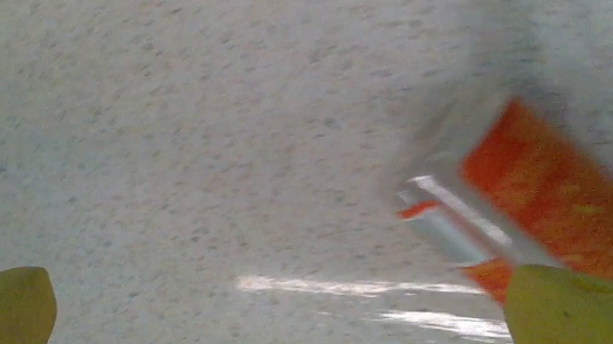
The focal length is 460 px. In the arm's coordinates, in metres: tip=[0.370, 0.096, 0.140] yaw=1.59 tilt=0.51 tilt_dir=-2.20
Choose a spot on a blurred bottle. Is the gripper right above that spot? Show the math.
Blurred bottle: pixel (539, 208)
Spot straight below the gripper: (392, 153)
Offset right in the image ≈ 0.053 m
Offset up in the image ≈ 0.001 m
Image right, in the arm's axes = (cos(yaw), sin(yaw)) = (cos(1.59), sin(1.59)) = (-0.019, 1.000)
Image up, in the arm's axes = (-sin(yaw), cos(yaw)) = (-1.000, -0.019)
Move = offset right × image right + offset up × image up = 0.053 × (-0.019, 1.000) + 0.001 × (-1.000, -0.019) = (-0.002, 0.053) m
New position = tip + move = (0.370, 0.096) + (-0.002, 0.053) = (0.368, 0.149) m
Distance to move = √((-0.002)² + 0.053²) = 0.053 m
Lined up (within 0.02 m)? 0.053 ≥ 0.02, so no
